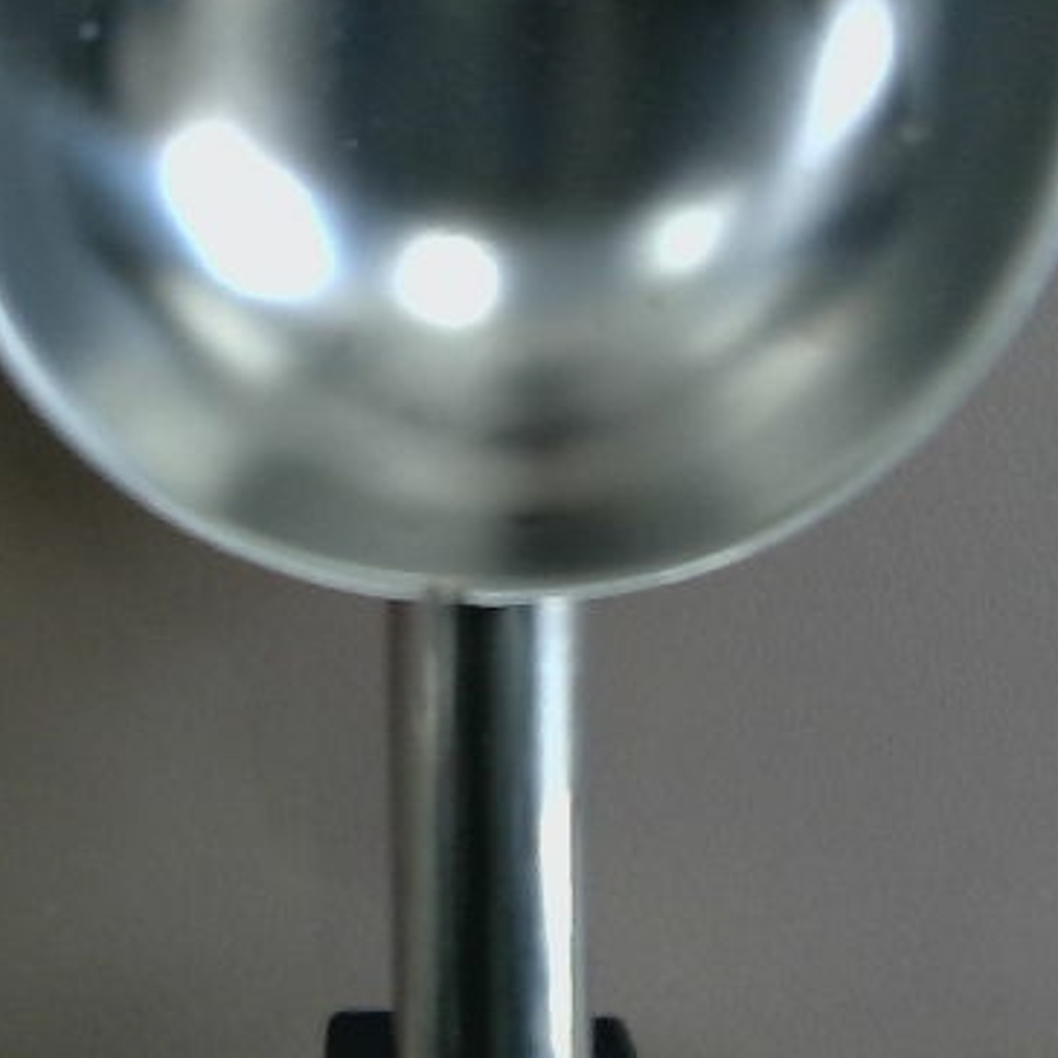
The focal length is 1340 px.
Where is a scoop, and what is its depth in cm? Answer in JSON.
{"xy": [510, 111], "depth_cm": 13.1}
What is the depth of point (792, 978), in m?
0.18
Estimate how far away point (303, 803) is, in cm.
17.2
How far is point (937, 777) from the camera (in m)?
0.17
